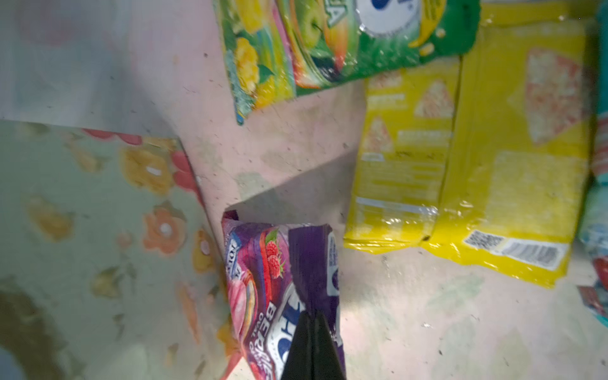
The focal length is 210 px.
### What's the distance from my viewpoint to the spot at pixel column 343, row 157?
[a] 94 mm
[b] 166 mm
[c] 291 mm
[b] 166 mm

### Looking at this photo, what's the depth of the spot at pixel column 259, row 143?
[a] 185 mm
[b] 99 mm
[a] 185 mm

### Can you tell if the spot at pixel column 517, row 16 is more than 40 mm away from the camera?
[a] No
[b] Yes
[b] Yes

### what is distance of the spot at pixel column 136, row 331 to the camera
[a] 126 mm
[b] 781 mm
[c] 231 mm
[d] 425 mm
[a] 126 mm

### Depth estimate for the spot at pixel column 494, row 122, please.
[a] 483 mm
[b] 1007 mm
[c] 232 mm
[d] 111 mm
[d] 111 mm

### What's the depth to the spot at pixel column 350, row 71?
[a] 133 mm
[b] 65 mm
[a] 133 mm

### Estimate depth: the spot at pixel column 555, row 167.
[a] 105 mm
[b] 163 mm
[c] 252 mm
[a] 105 mm

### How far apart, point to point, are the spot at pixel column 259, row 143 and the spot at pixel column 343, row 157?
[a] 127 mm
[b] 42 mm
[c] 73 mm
[c] 73 mm

